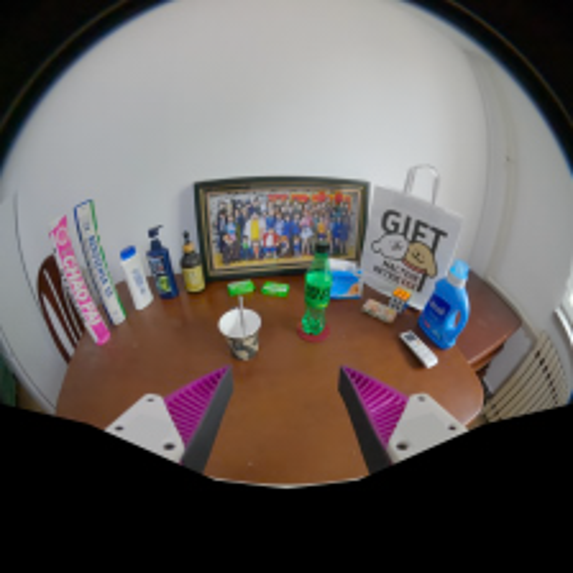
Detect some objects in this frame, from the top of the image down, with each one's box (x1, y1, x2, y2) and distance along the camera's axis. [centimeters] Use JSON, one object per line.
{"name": "white gift bag", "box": [361, 166, 463, 310], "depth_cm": 60.8}
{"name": "framed group photo", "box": [194, 177, 368, 279], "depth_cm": 73.4}
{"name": "dark blue pump bottle", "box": [146, 225, 179, 299], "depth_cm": 61.2}
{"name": "brown glass bottle", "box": [182, 230, 205, 294], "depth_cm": 67.3}
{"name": "green soda bottle", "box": [302, 240, 333, 335], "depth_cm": 48.5}
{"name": "white bottle blue cap", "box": [120, 246, 136, 261], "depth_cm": 53.4}
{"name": "blue tissue pack", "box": [330, 258, 363, 299], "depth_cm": 69.5}
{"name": "blue detergent bottle", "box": [420, 261, 471, 348], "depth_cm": 49.2}
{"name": "white bottle blue cap", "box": [448, 261, 468, 286], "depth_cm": 44.7}
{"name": "small green packet", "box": [228, 279, 256, 297], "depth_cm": 71.6}
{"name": "small green packet", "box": [261, 281, 289, 297], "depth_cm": 72.0}
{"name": "white paper cup", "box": [217, 310, 261, 361], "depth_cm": 44.7}
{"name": "white remote control", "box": [399, 330, 437, 368], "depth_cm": 47.8}

